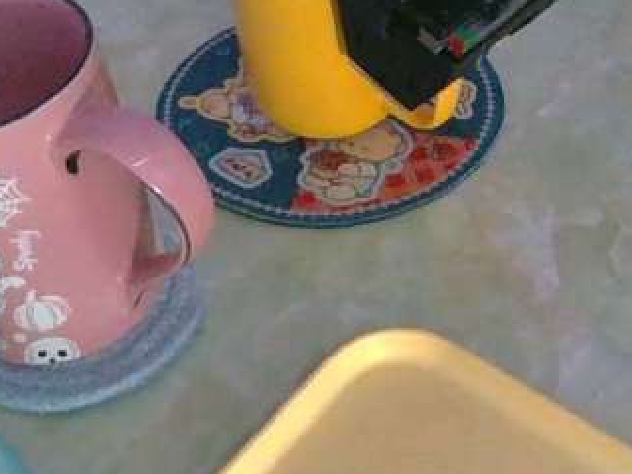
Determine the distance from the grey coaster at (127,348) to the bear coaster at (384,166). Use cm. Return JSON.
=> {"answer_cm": 14.8}
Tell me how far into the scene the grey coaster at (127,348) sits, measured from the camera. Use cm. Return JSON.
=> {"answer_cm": 31.2}
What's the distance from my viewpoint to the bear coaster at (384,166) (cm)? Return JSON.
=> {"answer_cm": 37.5}
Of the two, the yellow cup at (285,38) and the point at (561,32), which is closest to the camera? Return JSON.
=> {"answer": "yellow cup at (285,38)"}
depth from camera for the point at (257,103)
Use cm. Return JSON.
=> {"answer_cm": 38.9}
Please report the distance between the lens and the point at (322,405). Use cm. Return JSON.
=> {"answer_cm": 28.8}
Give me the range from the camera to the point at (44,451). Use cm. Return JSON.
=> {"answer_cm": 29.2}
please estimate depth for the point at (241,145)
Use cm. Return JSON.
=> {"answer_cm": 39.4}
